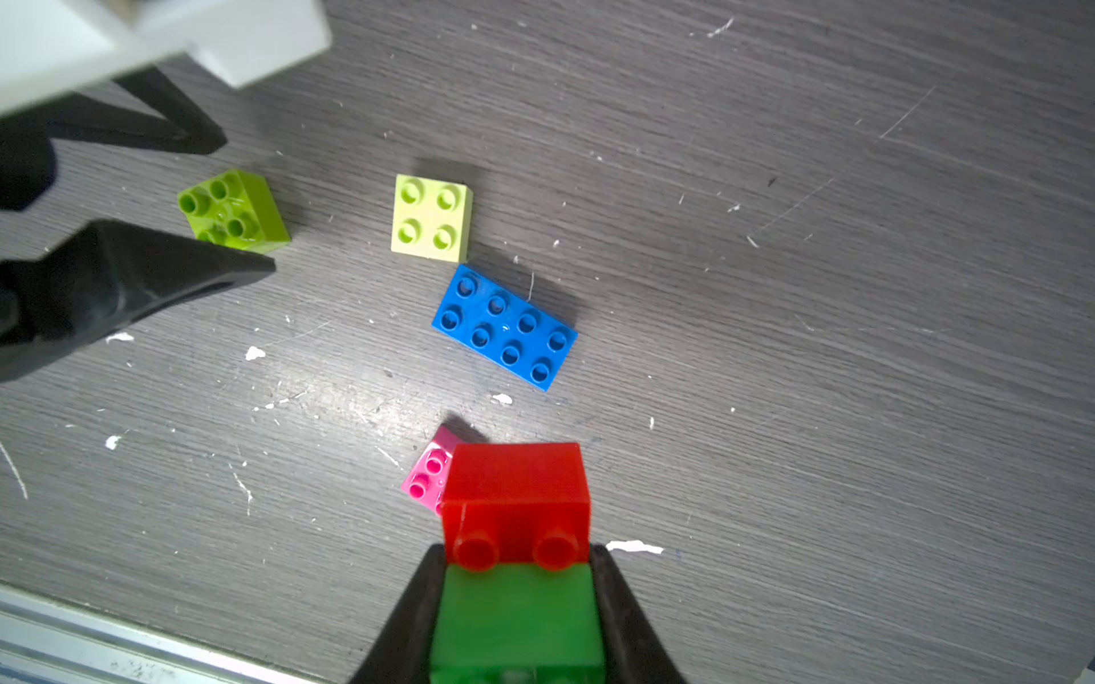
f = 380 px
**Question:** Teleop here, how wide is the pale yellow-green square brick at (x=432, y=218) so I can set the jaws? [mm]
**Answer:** 35 mm.

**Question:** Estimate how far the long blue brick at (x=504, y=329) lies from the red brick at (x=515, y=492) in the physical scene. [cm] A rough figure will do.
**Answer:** 11 cm.

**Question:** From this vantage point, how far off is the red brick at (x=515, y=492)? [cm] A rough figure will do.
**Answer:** 8 cm.

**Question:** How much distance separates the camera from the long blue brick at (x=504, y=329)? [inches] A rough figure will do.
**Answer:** 7 in.

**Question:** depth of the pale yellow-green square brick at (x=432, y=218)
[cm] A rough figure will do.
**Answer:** 17 cm.

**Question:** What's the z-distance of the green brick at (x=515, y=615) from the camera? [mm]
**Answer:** 72 mm.

